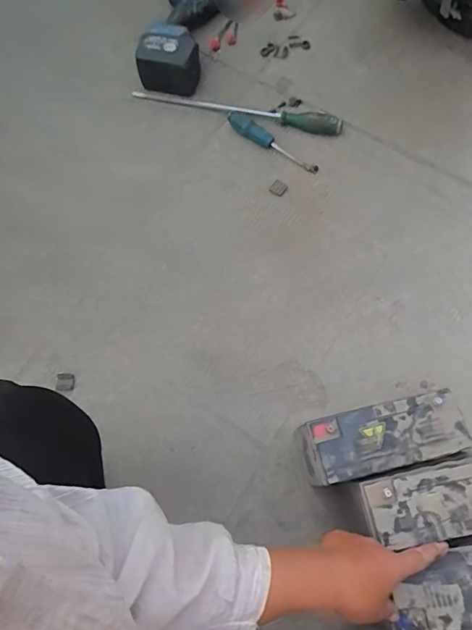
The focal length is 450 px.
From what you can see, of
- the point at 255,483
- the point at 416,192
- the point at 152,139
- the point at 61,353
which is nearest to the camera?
the point at 255,483

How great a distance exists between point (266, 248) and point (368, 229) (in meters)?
0.185

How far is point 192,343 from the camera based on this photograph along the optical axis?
0.746 m

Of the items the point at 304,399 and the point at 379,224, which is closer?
the point at 304,399

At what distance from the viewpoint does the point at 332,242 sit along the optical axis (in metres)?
0.812

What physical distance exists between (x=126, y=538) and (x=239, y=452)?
0.357 meters

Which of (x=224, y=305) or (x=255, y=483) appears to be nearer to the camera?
(x=255, y=483)

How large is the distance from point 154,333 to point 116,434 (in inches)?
6.66

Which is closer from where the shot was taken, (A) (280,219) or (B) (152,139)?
(A) (280,219)

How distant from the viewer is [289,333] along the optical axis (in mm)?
766

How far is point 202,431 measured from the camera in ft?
2.310

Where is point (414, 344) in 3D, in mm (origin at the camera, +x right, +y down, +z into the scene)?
(296, 49, 752)

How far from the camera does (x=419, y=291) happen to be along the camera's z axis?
77.2cm

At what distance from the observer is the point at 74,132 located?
38.15 inches

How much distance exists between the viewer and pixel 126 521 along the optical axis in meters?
0.361

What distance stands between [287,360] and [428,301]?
0.260 m

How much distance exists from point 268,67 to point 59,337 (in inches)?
26.80

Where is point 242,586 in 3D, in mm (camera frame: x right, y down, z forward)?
(5, 226, 378)

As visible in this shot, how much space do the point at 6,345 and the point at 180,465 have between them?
359 millimetres

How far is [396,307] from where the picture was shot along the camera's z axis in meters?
0.770

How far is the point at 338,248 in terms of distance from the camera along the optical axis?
809mm

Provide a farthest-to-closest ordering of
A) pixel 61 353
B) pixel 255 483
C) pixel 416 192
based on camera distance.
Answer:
1. pixel 416 192
2. pixel 61 353
3. pixel 255 483

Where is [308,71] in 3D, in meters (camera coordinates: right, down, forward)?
(0.149, -0.503, 0.936)
